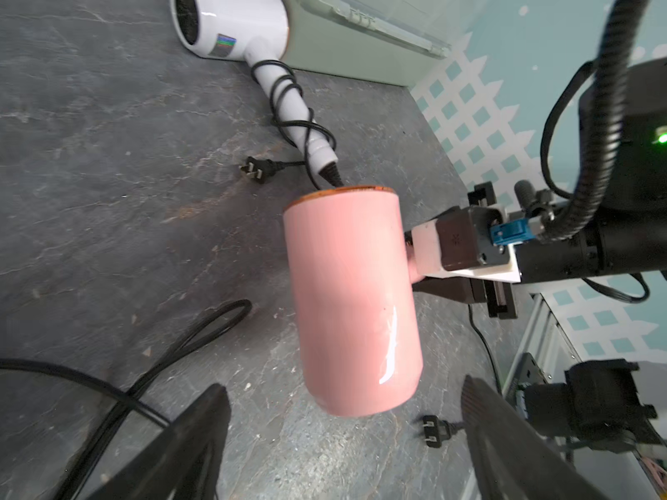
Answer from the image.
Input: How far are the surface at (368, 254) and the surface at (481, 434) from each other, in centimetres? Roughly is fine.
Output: around 8 cm
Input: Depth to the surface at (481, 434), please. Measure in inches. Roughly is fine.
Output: around 3 in
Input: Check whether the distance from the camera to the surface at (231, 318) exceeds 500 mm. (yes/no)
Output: no
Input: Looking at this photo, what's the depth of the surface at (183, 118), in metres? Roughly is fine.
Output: around 0.29 m
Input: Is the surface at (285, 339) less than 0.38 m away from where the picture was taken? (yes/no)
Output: yes
